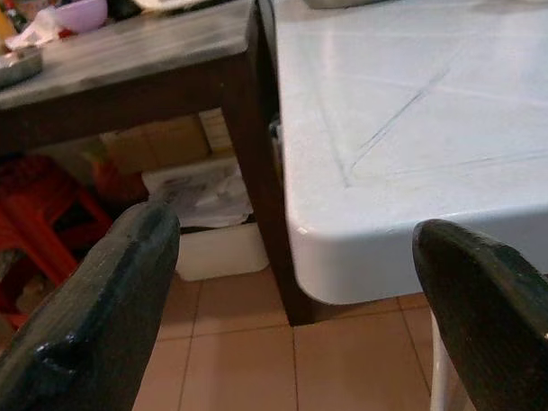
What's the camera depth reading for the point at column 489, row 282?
Approximately 6.9 cm

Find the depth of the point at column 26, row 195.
Approximately 85.9 cm

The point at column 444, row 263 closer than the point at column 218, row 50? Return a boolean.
True

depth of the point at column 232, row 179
Approximately 107.1 cm

